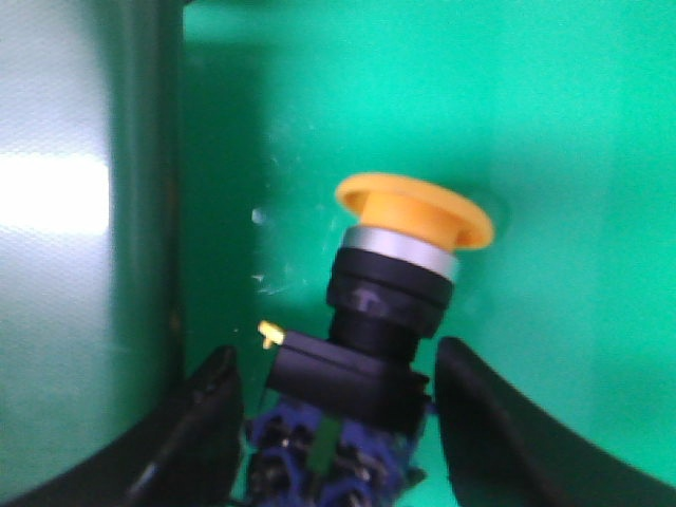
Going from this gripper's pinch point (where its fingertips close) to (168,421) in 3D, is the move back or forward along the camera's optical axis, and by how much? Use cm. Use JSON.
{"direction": "back", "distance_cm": 3.5}

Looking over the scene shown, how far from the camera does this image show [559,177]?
17.2 centimetres

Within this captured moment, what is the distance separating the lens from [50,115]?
0.312ft

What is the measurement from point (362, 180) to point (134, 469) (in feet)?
0.245

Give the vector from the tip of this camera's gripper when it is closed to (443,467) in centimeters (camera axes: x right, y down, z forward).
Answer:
(3.3, 4.2, 5.6)

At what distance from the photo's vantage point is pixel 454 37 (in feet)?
0.543

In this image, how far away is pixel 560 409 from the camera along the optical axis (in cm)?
17.8

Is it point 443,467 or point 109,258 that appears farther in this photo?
point 443,467

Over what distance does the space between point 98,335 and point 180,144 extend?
0.137 feet

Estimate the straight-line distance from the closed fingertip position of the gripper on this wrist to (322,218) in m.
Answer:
0.065

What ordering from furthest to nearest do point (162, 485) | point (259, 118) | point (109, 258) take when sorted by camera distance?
point (259, 118), point (109, 258), point (162, 485)

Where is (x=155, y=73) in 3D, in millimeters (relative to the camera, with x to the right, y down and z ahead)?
(-35, -33, 102)

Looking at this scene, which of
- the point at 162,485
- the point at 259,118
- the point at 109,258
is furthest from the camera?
the point at 259,118

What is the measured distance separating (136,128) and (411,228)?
0.058 m

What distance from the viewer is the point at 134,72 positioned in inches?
3.86

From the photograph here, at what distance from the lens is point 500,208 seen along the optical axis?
17.1cm

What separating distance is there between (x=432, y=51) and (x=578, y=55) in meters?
0.048

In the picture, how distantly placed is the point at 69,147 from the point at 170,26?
0.102 ft

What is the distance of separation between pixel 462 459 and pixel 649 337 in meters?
0.114

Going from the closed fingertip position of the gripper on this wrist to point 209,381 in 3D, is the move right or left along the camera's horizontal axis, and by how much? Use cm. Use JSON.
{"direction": "left", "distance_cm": 2.6}

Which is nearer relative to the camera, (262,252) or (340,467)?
(340,467)

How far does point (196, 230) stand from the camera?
0.540 feet

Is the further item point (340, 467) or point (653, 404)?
point (653, 404)

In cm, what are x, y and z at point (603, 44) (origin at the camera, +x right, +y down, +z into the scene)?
(8.7, -6.3, 16.9)

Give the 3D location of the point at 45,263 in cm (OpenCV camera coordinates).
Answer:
(-5.4, 0.4, 9.7)

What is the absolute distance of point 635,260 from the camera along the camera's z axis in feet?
0.575

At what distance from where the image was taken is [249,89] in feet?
0.533
